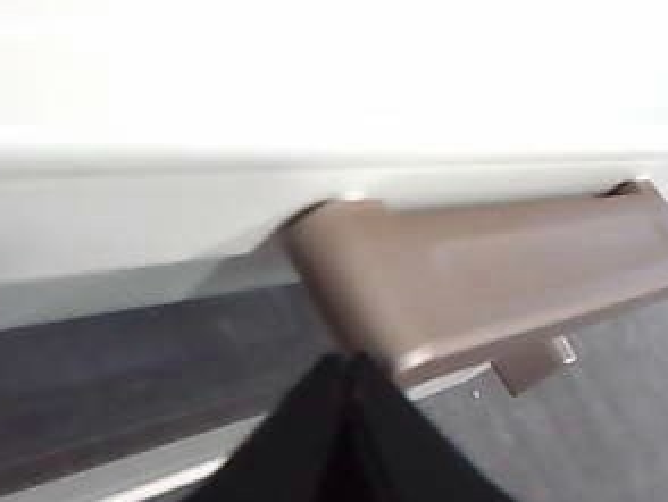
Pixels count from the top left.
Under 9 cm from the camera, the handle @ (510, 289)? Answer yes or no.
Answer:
no
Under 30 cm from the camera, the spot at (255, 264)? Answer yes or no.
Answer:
yes
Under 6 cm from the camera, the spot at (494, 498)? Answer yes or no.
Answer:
no
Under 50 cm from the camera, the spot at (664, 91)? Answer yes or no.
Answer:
yes
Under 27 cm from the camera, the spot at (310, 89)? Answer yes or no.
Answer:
yes
